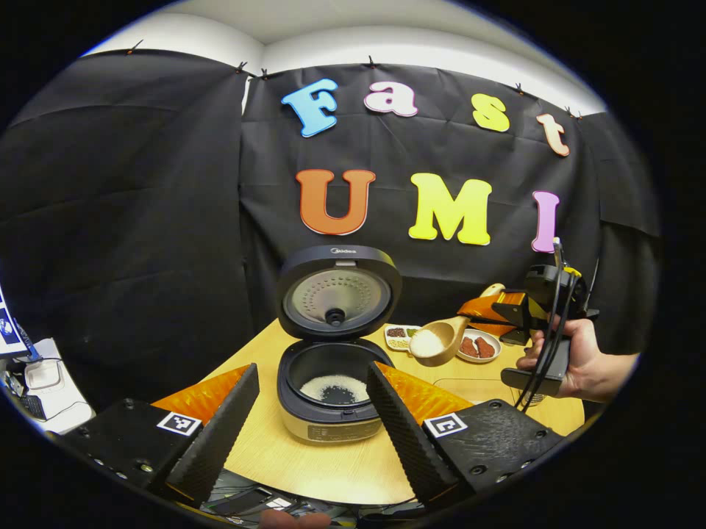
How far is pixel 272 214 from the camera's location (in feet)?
2.790

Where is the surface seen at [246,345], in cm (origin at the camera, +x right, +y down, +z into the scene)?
(-29.8, 26.7, 58.6)

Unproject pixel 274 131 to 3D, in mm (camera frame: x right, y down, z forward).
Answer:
(-302, -636, 790)

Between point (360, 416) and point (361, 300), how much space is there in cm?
22.3

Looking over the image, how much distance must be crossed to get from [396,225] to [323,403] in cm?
68.7

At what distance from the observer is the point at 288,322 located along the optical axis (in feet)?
1.319

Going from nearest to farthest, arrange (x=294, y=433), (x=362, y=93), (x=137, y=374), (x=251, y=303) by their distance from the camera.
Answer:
(x=294, y=433) → (x=137, y=374) → (x=362, y=93) → (x=251, y=303)

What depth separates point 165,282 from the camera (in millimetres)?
620

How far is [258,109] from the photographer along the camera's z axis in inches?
30.22

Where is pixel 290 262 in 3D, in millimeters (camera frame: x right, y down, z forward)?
(-86, -3, 319)

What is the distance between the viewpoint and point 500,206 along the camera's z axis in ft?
2.460

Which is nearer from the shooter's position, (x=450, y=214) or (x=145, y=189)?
(x=145, y=189)

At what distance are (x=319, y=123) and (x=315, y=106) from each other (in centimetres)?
10.6

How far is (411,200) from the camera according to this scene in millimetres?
798

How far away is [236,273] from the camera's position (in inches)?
35.20

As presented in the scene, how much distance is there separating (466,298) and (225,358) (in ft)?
3.500

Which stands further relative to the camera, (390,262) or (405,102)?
(405,102)

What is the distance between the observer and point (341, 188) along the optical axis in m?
0.813

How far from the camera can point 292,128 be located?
0.786m

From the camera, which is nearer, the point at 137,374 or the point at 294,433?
the point at 294,433

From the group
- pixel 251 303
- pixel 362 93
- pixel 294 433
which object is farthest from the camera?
pixel 251 303

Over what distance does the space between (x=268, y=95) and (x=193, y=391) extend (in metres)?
1.202

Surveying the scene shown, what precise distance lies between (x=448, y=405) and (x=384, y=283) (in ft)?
0.968
